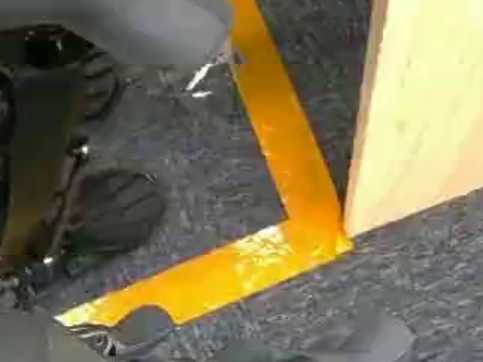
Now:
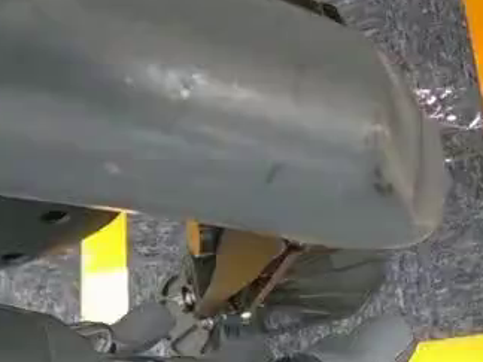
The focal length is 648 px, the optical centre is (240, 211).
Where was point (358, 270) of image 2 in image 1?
[142, 205]
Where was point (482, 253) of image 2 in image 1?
[244, 167]
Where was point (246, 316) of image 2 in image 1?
[48, 262]
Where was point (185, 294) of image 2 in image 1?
out of view
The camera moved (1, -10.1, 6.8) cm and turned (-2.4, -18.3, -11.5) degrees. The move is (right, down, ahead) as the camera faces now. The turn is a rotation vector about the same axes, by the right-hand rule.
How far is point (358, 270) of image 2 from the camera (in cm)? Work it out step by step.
In image 1: (142, 205)
Lens distortion: small
With the camera's turn undone = (142, 205) rotated by (2.4, 18.3, 11.5) degrees = (355, 179)
Shift in y = 179 - 270 = -91 px
Pixels from centre = 179 - 211 = -32 px
Depth = (focal length · move down - pixels from centre · move ahead) / shift = (648 · (-10.1) - (-32) · 6.8) / (-91) = (-6544.8 - (-217.6)) / (-91) = -6327.2 / (-91) = 69.5 cm
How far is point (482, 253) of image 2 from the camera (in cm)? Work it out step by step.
In image 1: (244, 167)
Lens distortion: small
With the camera's turn undone = (244, 167) rotated by (2.4, 18.3, 11.5) degrees = (470, 160)
Shift in y = 160 - 253 = -93 px
Pixels from centre = 160 - 211 = -51 px
Depth = (focal length · move down - pixels from centre · move ahead) / shift = (648 · (-10.1) - (-51) · 6.8) / (-93) = (-6544.8 - (-346.8)) / (-93) = -6198 / (-93) = 66.6 cm
